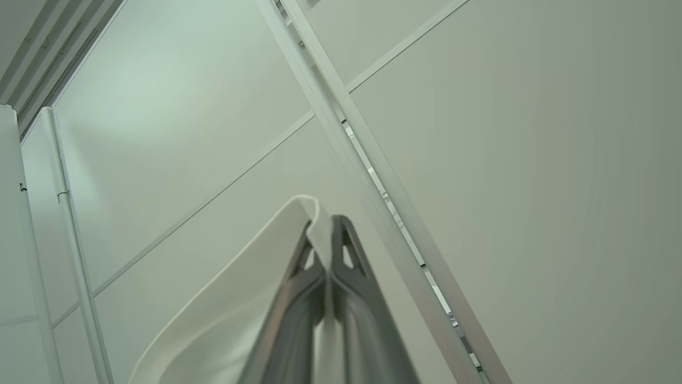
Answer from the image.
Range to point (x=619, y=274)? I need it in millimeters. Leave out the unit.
427
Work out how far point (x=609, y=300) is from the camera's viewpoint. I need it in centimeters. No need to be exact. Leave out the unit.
43
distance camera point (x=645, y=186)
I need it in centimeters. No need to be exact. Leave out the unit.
42
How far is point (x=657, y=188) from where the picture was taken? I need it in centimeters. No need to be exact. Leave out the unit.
42
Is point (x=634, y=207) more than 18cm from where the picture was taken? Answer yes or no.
yes
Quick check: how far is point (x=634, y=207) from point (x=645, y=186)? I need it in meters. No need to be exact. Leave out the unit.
0.03
